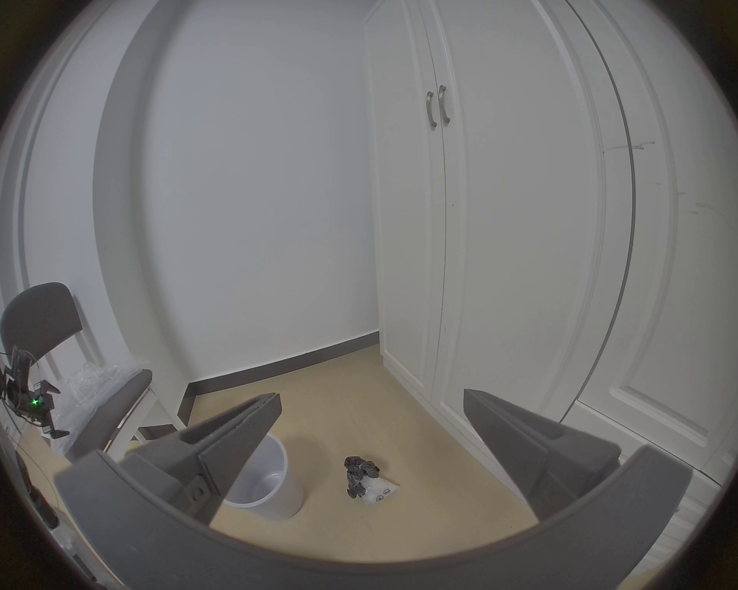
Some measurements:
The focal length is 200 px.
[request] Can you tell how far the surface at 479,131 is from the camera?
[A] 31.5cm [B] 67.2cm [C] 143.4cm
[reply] A
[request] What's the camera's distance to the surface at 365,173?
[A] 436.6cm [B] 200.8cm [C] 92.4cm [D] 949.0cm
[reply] C
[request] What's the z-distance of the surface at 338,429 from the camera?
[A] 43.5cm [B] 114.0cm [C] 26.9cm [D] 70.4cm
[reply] D
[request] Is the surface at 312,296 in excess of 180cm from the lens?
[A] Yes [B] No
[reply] B
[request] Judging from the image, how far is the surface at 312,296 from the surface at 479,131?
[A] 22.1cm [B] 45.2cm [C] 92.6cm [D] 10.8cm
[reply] C
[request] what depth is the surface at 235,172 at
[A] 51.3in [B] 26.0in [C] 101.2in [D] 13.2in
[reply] B
